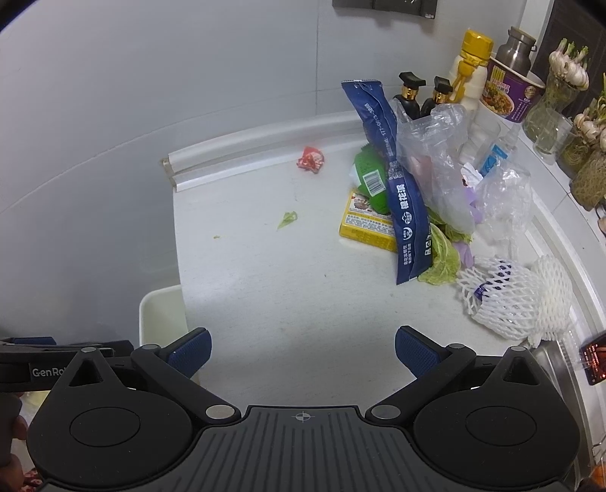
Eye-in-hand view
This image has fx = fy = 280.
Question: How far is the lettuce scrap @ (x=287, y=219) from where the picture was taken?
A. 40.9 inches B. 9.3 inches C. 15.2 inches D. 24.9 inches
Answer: C. 15.2 inches

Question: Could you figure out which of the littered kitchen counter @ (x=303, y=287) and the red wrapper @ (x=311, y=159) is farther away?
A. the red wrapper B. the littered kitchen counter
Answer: A. the red wrapper

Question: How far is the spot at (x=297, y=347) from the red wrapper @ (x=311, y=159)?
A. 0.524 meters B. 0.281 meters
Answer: B. 0.281 meters

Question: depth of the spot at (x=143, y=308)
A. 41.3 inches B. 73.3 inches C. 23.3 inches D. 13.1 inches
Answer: C. 23.3 inches

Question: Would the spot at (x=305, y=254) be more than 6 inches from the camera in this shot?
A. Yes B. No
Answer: A. Yes

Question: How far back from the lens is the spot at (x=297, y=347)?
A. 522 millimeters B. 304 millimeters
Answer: B. 304 millimeters

